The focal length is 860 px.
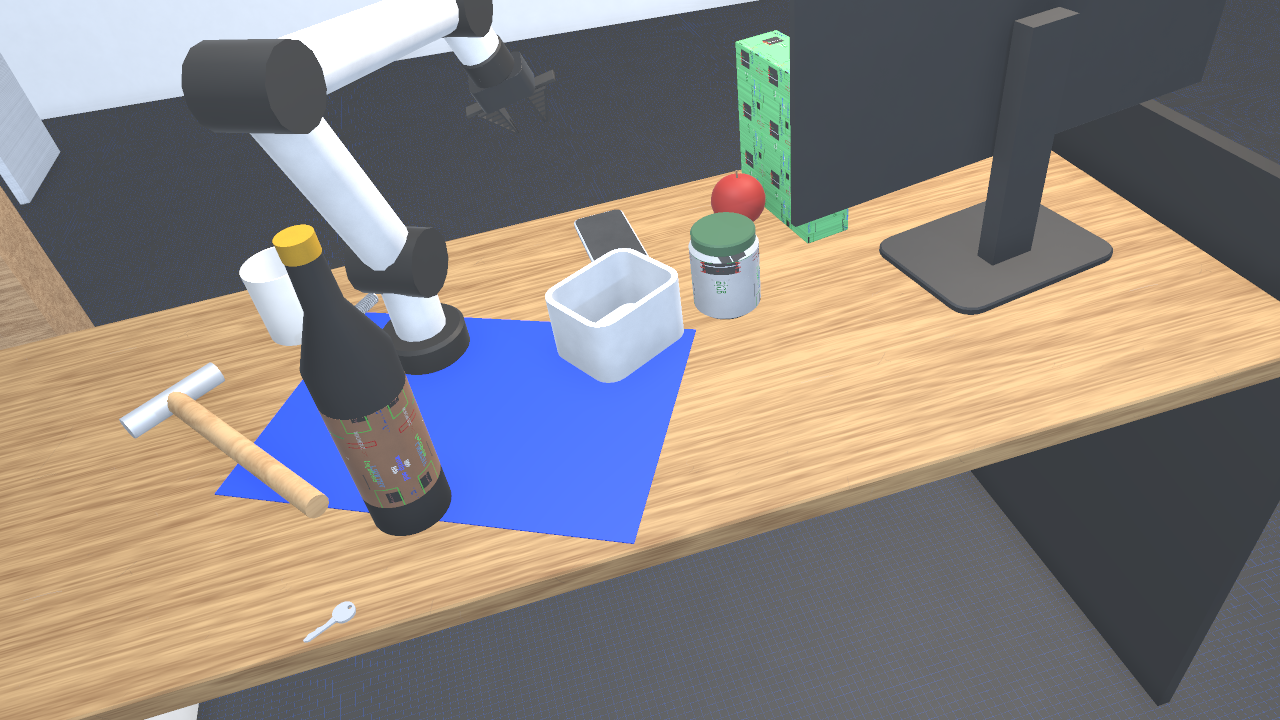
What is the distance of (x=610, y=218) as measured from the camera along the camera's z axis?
1.166 meters

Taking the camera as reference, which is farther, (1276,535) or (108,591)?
(1276,535)

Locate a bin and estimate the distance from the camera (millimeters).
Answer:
(605, 300), 995 millimeters

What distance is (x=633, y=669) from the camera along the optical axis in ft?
4.667

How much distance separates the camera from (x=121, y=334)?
110.7 centimetres

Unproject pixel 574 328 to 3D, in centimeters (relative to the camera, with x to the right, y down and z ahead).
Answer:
(-6.9, -3.3, 90.0)

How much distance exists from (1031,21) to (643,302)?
18.12 inches

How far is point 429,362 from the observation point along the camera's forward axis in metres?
0.954

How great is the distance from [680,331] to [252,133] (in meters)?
0.468

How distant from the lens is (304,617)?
28.99 inches

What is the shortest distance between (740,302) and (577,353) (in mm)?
192

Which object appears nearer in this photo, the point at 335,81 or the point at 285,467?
the point at 335,81

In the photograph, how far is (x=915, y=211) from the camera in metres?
1.105

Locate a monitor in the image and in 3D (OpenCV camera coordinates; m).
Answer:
[970, 105], at (0.333, -0.257, 0.866)

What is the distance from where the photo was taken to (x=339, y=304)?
661 millimetres

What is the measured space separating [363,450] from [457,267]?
46.0 centimetres

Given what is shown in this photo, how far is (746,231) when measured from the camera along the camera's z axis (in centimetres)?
93.0

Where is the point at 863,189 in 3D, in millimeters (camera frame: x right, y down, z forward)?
(226, -173, 870)

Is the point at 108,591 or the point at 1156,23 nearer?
the point at 108,591
